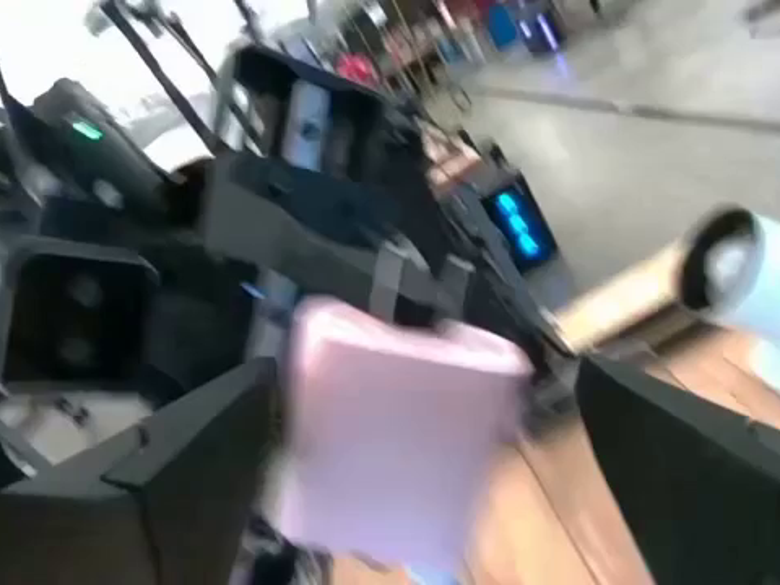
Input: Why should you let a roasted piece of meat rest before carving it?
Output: Resting helps the meat hold on to its juices when it is cut.
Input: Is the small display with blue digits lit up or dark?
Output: The display is lit up, with its digits glowing blue.
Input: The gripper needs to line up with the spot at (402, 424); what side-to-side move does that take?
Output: 0.7 cm to the left, approximately.
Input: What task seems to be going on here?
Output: Handling a pale pink item with a gripper
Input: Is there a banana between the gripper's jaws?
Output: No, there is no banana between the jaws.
